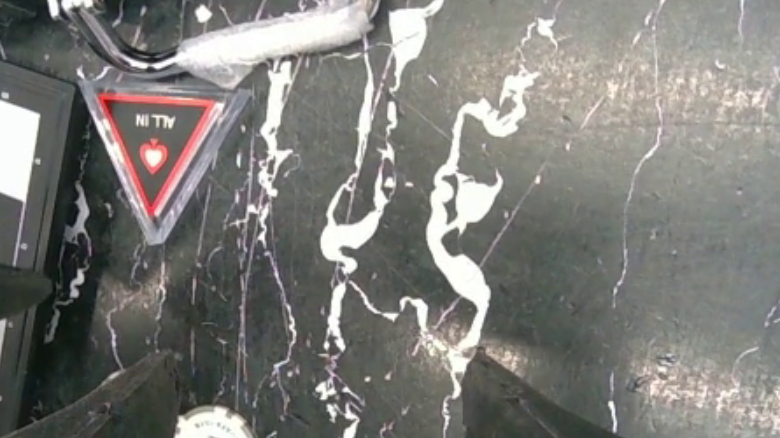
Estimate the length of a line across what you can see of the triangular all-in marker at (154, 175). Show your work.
True size ≈ 5.8 cm
Endpoints: (146, 236), (166, 87)
Apparent size = sqrt((166 - 146)^2 + (236 - 87)^2) = 150 px
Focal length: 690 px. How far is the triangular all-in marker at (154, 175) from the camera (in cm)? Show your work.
Distance = focal length * true size / apparent size = 690 * 5.8 / 150 = 26.7 cm
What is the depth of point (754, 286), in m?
0.214
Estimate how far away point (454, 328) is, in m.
0.248
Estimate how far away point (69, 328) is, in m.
0.305
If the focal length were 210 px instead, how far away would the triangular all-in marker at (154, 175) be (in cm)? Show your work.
Distance = focal length * true size / apparent size = 210 * 5.8 / 150 = 8.1 cm
